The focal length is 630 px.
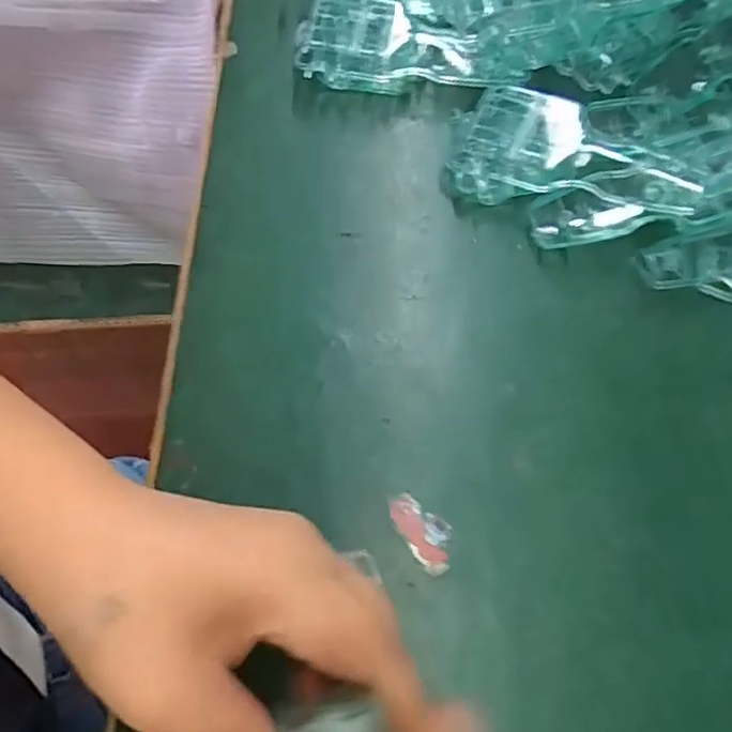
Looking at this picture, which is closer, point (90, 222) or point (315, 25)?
point (315, 25)

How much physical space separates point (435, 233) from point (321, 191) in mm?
67

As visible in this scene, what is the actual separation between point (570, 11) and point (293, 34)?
15.7cm

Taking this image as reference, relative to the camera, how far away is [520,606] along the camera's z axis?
26.9cm

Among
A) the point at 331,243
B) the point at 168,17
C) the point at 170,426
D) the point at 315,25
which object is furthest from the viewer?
the point at 168,17

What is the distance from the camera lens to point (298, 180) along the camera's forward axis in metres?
0.35

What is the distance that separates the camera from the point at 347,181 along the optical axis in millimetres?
351

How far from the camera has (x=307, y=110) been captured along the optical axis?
14.60 inches

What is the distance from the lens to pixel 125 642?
0.17 metres

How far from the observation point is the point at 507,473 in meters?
0.29

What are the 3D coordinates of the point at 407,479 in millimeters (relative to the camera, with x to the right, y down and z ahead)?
(19, 52, 289)

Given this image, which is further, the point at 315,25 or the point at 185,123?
the point at 185,123

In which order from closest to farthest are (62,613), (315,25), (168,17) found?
1. (62,613)
2. (315,25)
3. (168,17)

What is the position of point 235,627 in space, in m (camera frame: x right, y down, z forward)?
(-0.036, 0.072, 0.173)

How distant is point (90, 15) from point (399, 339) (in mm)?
440

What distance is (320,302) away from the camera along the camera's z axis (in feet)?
1.04

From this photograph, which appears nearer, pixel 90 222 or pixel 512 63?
pixel 512 63

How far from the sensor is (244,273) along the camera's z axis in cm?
32.7

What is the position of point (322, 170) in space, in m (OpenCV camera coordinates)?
(-0.024, -0.110, 0.355)

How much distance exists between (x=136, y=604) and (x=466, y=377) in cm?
18.4

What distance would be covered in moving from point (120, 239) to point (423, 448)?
452 millimetres

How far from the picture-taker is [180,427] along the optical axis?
288mm

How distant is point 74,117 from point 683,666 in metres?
0.63
